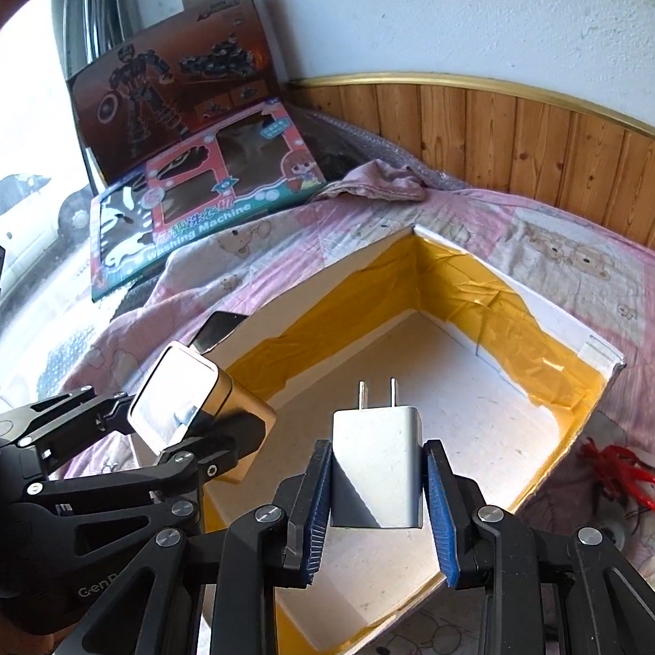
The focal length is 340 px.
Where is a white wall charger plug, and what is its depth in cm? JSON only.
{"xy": [377, 465], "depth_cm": 10.6}
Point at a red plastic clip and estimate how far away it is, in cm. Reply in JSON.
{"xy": [629, 476], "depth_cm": 22.4}
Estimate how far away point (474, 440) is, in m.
0.297
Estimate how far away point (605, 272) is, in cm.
41.9
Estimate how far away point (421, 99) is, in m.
0.478
